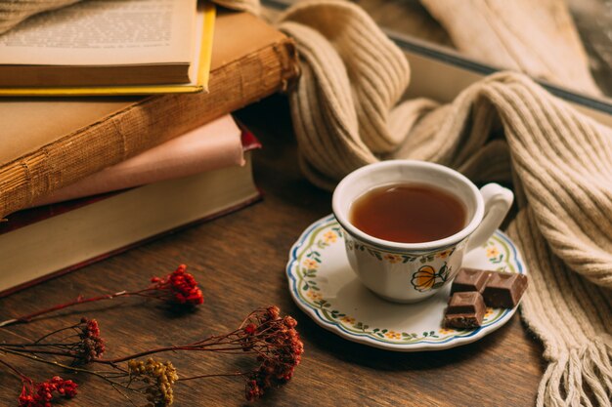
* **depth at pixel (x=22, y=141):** 67.8 cm
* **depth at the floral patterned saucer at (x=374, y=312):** 68.0 cm
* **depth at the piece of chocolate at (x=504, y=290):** 66.9 cm
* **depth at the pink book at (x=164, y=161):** 73.4 cm
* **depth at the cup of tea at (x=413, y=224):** 68.2 cm
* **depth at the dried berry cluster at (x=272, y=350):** 63.9 cm
